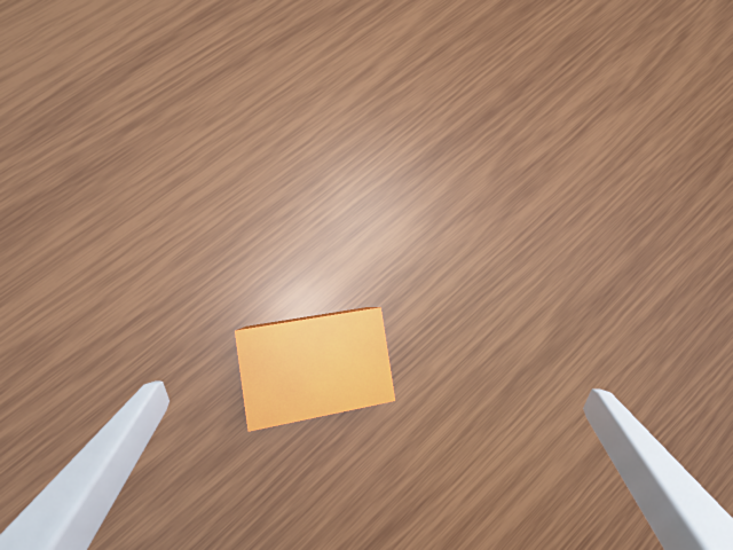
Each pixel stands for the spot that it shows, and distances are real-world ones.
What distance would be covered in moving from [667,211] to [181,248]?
35.7cm

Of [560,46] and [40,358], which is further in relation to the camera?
[560,46]

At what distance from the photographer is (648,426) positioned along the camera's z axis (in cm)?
27.9

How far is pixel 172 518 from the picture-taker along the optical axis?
0.717 feet

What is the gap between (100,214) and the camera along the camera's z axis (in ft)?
0.735

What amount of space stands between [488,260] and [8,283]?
0.293 meters

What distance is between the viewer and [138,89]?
9.19 inches

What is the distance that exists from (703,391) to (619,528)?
0.403 feet

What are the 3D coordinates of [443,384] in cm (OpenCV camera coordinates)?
(5.2, 7.3, 25.3)

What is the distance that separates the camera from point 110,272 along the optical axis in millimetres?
223

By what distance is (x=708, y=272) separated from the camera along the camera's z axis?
0.981ft

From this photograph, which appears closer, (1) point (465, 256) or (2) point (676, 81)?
(1) point (465, 256)

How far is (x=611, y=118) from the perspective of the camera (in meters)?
0.294

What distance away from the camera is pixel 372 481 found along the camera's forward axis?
0.788ft

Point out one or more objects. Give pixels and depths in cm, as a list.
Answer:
- block [313, 367]: 19.9 cm

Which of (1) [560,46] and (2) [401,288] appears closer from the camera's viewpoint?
(2) [401,288]

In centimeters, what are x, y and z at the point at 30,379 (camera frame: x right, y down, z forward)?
(-18.8, 5.9, 21.1)

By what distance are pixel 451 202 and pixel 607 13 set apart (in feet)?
0.687
